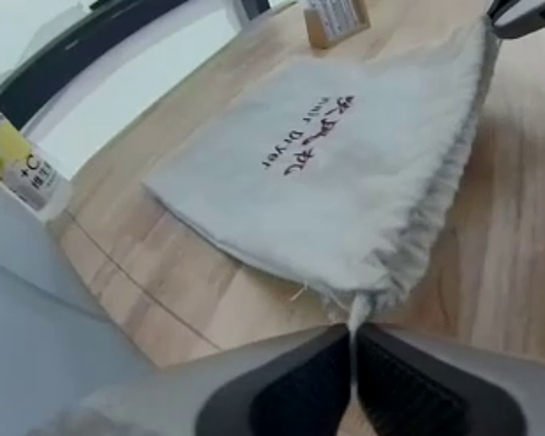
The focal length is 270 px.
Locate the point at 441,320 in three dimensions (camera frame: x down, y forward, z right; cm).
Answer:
(5.9, 12.2, 8.8)

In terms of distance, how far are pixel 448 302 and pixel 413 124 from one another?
13.6cm

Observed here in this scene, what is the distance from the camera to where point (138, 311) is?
214mm

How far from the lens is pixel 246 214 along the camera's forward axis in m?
0.210

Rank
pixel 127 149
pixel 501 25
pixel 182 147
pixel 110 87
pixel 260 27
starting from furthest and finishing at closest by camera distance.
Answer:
pixel 110 87 > pixel 260 27 > pixel 127 149 > pixel 182 147 > pixel 501 25

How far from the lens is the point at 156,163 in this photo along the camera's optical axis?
32.7 centimetres

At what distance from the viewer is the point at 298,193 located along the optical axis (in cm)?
19.7

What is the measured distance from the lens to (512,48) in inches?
8.19

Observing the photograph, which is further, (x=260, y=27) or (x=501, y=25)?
(x=260, y=27)

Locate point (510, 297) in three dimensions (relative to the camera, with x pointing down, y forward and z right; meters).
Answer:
(0.049, 0.109, 0.127)

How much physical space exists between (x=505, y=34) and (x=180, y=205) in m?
0.315

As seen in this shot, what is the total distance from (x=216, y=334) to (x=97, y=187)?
29.8 cm

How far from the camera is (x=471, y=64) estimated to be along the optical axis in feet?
0.504

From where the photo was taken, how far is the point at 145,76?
73.3cm

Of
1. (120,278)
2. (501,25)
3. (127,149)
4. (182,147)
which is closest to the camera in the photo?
(501,25)

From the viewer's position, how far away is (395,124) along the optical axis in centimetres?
18.9

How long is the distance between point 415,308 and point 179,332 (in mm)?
158

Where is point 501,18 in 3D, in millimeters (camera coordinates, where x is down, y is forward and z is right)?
(-156, 122, 170)

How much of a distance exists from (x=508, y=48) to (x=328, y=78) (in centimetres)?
24.8

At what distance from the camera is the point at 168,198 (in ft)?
0.839

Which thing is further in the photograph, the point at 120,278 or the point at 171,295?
the point at 120,278

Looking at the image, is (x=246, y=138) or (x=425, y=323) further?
(x=246, y=138)

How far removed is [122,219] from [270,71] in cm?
26.5
